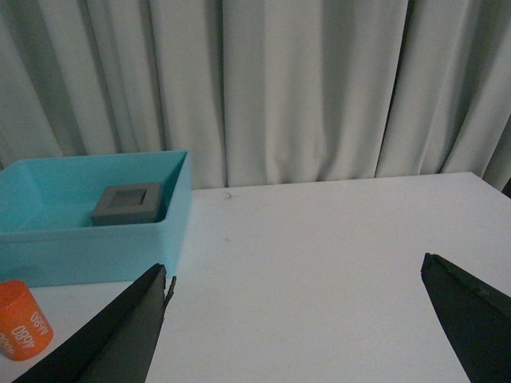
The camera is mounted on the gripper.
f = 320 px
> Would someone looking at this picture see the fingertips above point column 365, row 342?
yes
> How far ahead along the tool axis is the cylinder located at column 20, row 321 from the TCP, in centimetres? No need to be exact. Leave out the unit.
14
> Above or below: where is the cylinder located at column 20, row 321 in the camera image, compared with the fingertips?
below
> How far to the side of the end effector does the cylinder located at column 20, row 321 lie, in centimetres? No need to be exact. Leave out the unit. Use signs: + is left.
26
